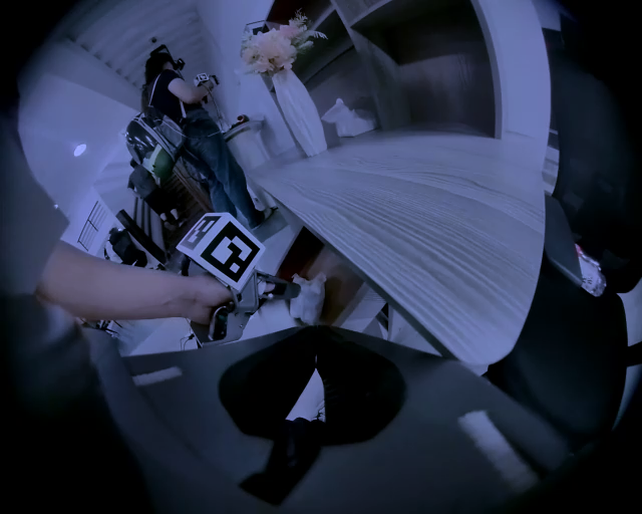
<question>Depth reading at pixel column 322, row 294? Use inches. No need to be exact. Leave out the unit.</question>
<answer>11</answer>
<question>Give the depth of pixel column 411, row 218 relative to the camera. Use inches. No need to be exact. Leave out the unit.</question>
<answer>3</answer>
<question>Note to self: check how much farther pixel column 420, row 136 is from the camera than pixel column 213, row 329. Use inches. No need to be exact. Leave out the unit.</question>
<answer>1</answer>
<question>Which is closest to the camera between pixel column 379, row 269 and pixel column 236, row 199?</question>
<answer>pixel column 379, row 269</answer>
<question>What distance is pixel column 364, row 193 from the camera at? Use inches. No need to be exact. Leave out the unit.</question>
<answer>5</answer>
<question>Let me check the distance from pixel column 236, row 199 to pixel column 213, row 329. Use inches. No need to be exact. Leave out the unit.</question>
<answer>49</answer>
